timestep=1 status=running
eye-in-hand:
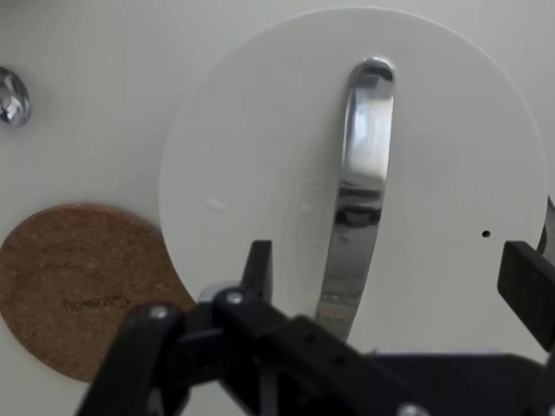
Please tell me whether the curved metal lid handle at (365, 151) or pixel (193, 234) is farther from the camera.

Pixel (193, 234).

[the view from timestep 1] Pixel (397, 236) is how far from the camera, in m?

0.217 m.

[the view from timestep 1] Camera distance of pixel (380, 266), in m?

0.221 m.

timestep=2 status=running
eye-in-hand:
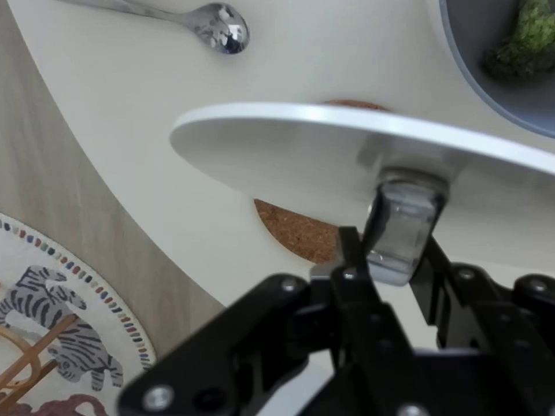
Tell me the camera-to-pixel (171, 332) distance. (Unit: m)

1.710 m.

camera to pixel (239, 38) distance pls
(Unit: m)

0.347 m.

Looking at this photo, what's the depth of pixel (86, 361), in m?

1.884 m.

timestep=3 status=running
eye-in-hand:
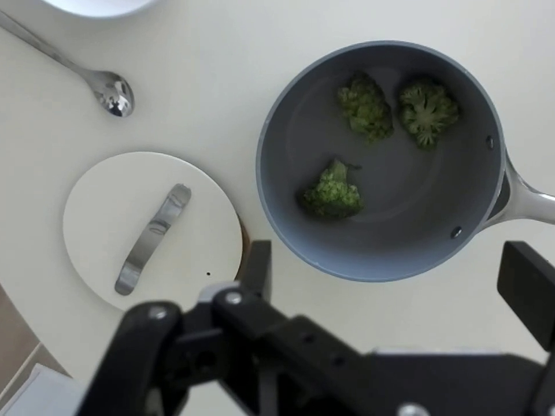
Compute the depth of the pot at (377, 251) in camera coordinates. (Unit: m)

0.404 m.

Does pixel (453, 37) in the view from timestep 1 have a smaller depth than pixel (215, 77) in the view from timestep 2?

Yep.

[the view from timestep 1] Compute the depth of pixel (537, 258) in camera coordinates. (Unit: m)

0.134 m.

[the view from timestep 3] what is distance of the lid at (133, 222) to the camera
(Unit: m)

0.482 m.

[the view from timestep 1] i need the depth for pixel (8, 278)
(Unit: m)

0.388 m.

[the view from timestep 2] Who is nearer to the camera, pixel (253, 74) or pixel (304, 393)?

Pixel (253, 74).

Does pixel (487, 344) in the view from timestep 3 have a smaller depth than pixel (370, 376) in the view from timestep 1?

Nope.

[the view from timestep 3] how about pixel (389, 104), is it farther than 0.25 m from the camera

Yep.

